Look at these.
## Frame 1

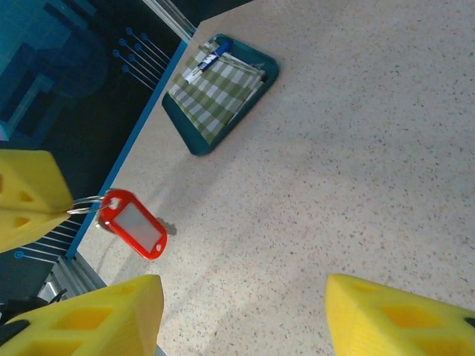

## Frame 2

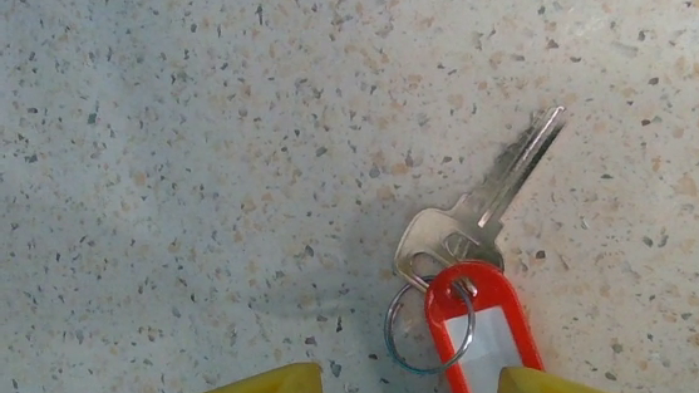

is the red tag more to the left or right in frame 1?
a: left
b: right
a
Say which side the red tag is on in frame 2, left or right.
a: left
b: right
b
